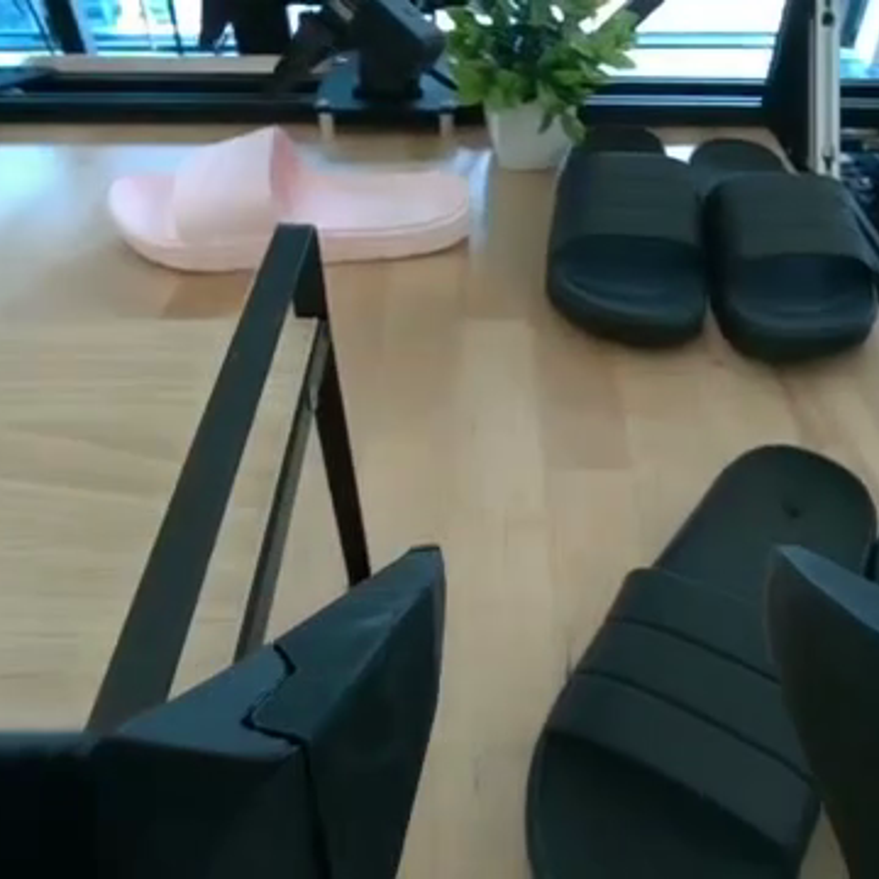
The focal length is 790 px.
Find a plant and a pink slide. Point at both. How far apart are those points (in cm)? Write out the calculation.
Plant: at (533, 57), depth: about 54.5 cm
Pink slide: at (196, 216), depth: about 51.5 cm
Difference across the image: about 25.1 cm
Depth difference = 54.5 - 51.5 = 3.0 cm
Straight-line distance = sqrt(difference across the image^2 + depth difference^2) = sqrt(25.1^2 + 3.0^2) = 25.3 cm
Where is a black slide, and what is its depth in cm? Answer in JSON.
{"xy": [672, 794], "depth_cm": 25.0}
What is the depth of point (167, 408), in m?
0.205
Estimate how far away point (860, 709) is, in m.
0.079
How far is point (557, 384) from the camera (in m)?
0.443
